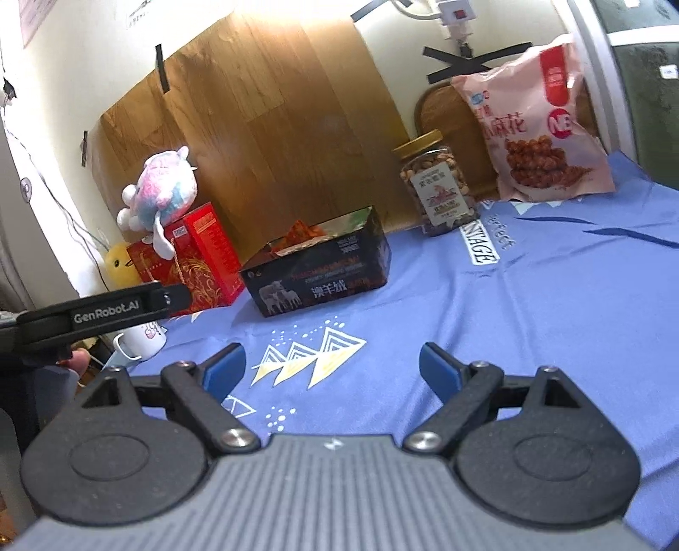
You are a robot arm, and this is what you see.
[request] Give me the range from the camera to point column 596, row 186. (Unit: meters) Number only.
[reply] 0.301
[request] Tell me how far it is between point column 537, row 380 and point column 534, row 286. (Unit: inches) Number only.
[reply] 10.1
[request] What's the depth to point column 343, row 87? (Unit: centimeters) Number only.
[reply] 43.4
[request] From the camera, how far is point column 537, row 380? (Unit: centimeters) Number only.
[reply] 7.4
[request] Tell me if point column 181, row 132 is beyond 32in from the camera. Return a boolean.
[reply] False
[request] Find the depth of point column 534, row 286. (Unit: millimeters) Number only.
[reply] 282
